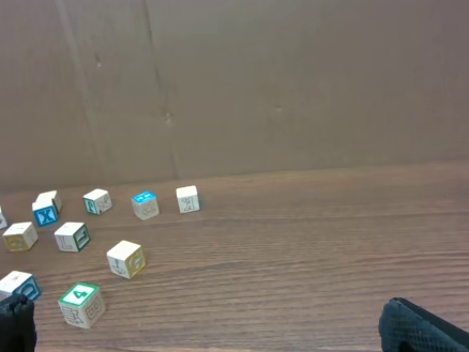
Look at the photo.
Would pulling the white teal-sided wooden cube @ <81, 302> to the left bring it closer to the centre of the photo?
No
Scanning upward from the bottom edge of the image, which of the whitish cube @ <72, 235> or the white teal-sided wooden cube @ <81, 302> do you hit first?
The white teal-sided wooden cube
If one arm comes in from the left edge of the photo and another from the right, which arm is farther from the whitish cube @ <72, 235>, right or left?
Right
